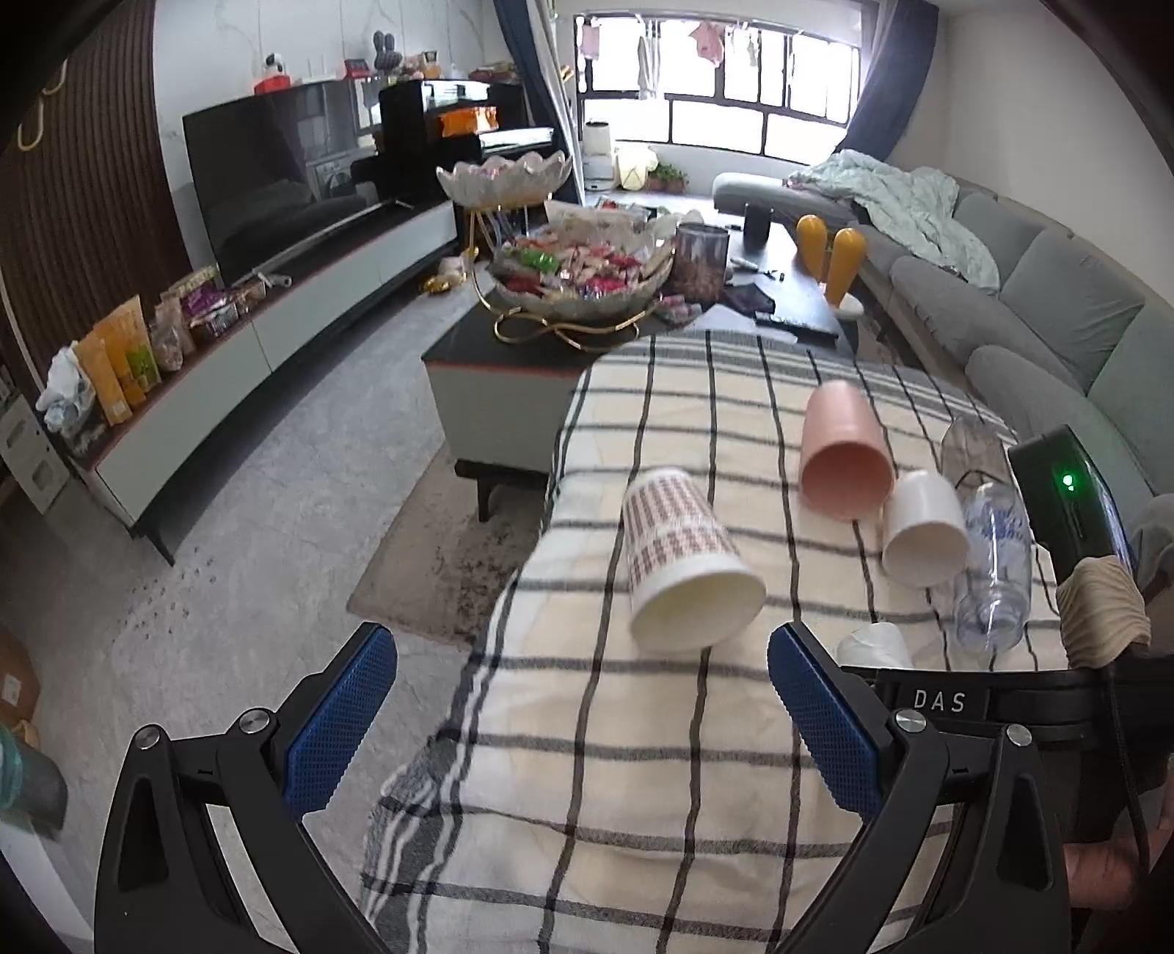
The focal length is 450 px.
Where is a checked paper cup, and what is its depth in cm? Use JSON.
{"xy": [682, 557], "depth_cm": 20.9}
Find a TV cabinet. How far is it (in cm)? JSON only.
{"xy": [257, 343], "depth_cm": 103.3}
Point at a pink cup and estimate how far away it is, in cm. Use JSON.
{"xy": [844, 456], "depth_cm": 28.1}
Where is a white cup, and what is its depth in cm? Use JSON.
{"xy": [924, 539], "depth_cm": 23.2}
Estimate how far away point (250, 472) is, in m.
1.08
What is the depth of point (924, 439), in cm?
36.2
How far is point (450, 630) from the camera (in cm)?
76.8
